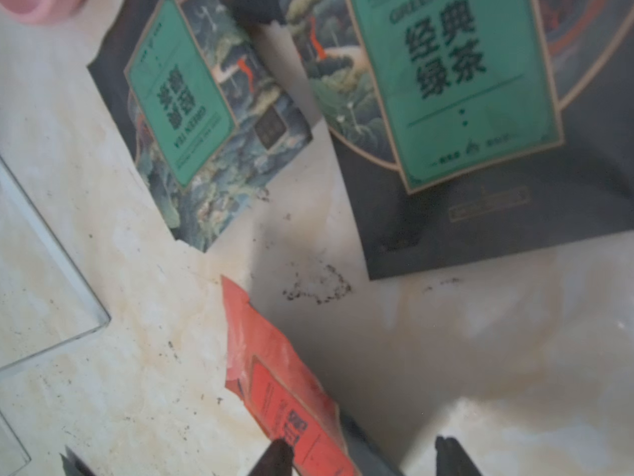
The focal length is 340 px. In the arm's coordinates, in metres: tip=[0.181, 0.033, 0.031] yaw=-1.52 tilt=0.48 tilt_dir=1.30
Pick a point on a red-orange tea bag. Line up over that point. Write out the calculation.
Red-orange tea bag: pixel (288, 391)
Spot straight below the gripper: (395, 398)
Gap right in the image ≈ -0.026 m
Gap up in the image ≈ 0.009 m
Image right, in the arm's axes = (cos(yaw), sin(yaw)) = (cos(-1.52), sin(-1.52)) = (0.051, -0.999)
Image up, in the arm's axes = (-sin(yaw), cos(yaw)) = (0.999, 0.051)
Move = gap right × image right + gap up × image up = -0.026 × (0.051, -0.999) + 0.009 × (0.999, 0.051) = (0.008, 0.026) m
Target = tip + move = (0.181, 0.033) + (0.008, 0.026) = (0.189, 0.059) m
Length of the move = √(0.008² + 0.026²) = 0.027 m
Lined up already (within 0.02 m)? 0.027 ≥ 0.02, so no
